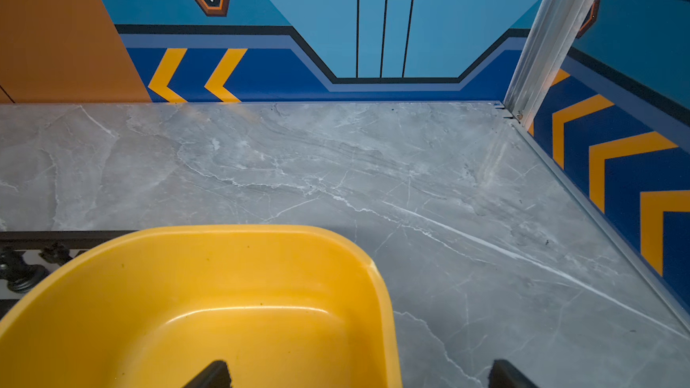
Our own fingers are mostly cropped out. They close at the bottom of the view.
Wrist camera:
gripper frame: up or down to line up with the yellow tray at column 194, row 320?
down
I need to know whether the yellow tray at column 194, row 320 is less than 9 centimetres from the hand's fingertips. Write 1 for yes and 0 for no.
0
